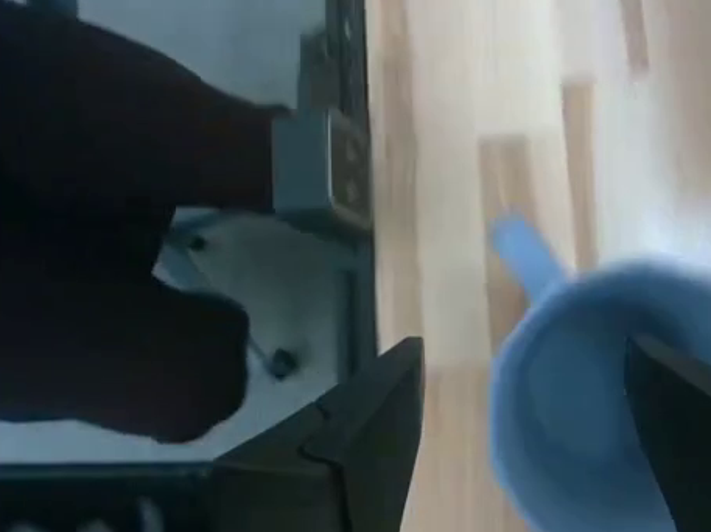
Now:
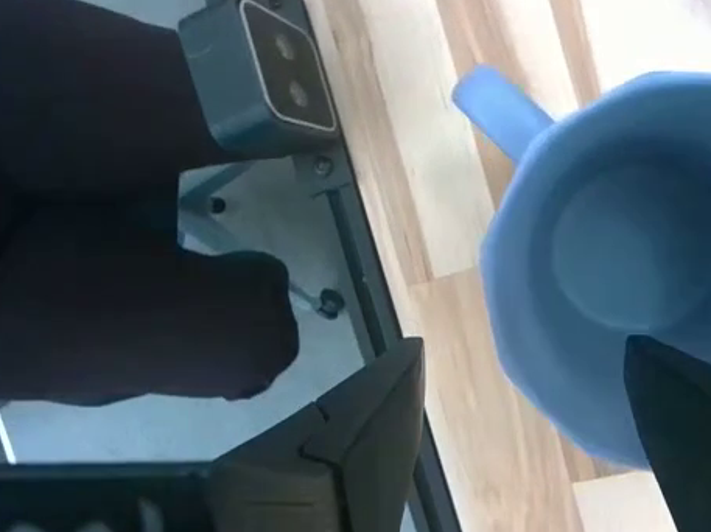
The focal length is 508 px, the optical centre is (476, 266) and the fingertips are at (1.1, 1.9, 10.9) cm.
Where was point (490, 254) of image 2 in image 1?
[498, 372]
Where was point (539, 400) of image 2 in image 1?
[516, 496]
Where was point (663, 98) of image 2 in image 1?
[652, 278]
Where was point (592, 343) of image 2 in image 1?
[552, 459]
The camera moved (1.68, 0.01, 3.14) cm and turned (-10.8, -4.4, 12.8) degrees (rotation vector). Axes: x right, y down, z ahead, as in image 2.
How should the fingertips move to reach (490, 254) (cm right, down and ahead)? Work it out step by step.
In image 1: (498, 372)
Lens distortion: small
Corrected for the turn = (498, 372) rotated by (10.8, 4.4, -12.8) degrees = (548, 264)
Shift in x = 548 − 490 = 58 px
Pixels from centre = 548 − 476 = 72 px
Depth = (focal length × move right − pixels from centre × move ahead) ÷ shift = (508 × 1.68 − 72 × 3.14) ÷ 58 = (853.44 − 226.08) ÷ 58 = 627.36 ÷ 58 = 10.8 cm
Right of the camera = (x − centre x) × depth ÷ focal length = (490 − 476) × 10.8 ÷ 508 = 0.3 cm
Down from the camera = (y − centre y) × depth ÷ focal length = (254 − 266) × 10.8 ÷ 508 = -0.3 cm
Offset = (right, down, depth) − fingertips = (0.3, -0.3, 10.8) − (1.1, 1.9, 10.9) = (-0.8, -2.2, -0.1) cm
Would closing now pinch that exact spot? no
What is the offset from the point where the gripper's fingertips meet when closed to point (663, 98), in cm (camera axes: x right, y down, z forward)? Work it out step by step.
In image 1: (652, 278)
Lens distortion: small
Corrected for the turn = (652, 278) rotated by (10.8, 4.4, -12.8) degrees = (688, 135)
Shift in y = 135 − 98 = 37 px
Pixels from centre = 135 − 266 = -131 px
Depth = (focal length × move down − pixels from centre × move ahead) ÷ shift = (508 × 0.01 − (-131) × 3.14) ÷ 37 = (5.08 − (-411.34)) ÷ 37 = 416.42 ÷ 37 = 11.3 cm
Right of the camera = (x − centre x) × depth ÷ focal length = (663 − 476) × 11.3 ÷ 508 = 4.2 cm
Down from the camera = (y − centre y) × depth ÷ focal length = (98 − 266) × 11.3 ÷ 508 = -3.7 cm
Offset = (right, down, depth) − fingertips = (4.2, -3.7, 11.3) − (1.1, 1.9, 10.9) = (3.1, -5.6, 0.4) cm
Would closing now pinch that exact spot? no
